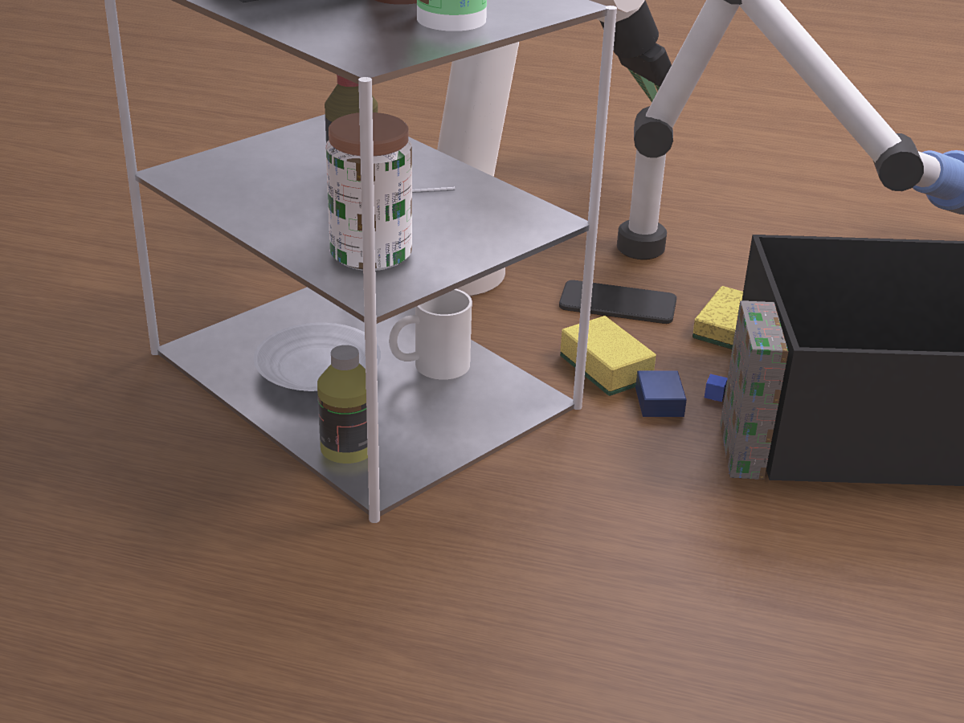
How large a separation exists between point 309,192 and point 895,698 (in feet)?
2.624

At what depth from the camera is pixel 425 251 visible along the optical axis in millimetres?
1320

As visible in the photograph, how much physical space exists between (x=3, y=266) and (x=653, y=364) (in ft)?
2.964

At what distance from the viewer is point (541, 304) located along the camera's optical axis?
1.719 m

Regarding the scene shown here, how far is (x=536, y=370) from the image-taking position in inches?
62.29

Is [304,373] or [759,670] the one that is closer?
[759,670]

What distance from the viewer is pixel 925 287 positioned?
156.6 centimetres

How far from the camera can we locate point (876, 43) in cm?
265.6

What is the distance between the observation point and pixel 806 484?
140.7 cm

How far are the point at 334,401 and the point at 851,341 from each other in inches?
26.58

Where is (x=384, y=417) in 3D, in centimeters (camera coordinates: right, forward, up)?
(-11.3, 147.8, -6.5)

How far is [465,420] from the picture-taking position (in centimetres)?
147.7

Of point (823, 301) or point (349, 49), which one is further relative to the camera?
point (823, 301)

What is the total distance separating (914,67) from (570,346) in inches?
52.80

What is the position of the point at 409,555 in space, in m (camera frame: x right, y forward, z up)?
(-0.073, 1.291, -0.196)

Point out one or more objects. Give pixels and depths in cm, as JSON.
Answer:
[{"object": "cube", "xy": [716, 387], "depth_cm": 152.9}, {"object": "box", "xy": [753, 389], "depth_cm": 134.7}]

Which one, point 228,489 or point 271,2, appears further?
point 228,489

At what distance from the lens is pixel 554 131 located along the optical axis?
2.217 metres
